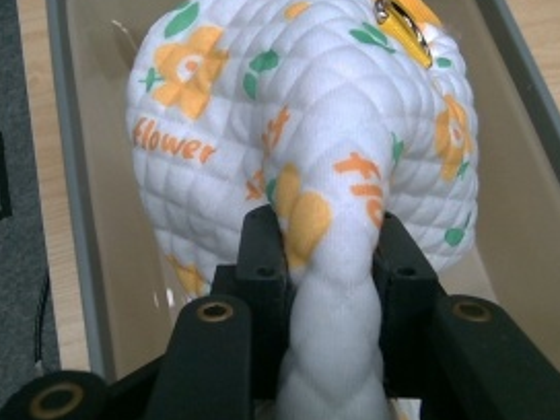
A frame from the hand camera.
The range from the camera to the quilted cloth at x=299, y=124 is 87mm.
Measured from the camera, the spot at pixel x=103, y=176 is 196mm away.
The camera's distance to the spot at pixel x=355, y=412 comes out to 67mm.
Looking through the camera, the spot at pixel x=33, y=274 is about 840mm away.
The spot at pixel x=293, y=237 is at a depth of 83mm.
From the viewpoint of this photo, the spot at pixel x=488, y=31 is 201mm away.
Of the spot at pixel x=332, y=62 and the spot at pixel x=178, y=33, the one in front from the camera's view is the spot at pixel x=332, y=62.
